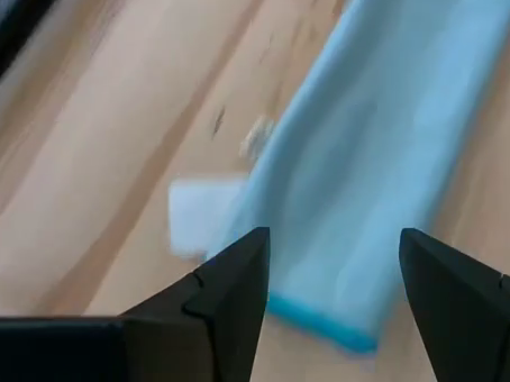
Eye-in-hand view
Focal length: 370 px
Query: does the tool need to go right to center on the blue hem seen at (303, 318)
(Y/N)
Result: N
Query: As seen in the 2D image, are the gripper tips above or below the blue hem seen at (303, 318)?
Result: The gripper tips appear above the blue hem seen at (303, 318) in the 2D image.
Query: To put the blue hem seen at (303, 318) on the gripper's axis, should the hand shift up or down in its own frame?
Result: It's down in the gripper's frame.
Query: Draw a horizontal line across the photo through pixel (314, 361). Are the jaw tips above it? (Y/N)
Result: Y.
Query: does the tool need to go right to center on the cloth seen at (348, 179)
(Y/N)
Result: Y
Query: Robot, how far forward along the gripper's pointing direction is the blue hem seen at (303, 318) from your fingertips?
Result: Still 4 centimeters.
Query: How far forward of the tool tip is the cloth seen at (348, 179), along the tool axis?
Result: Looks like 8 centimeters.
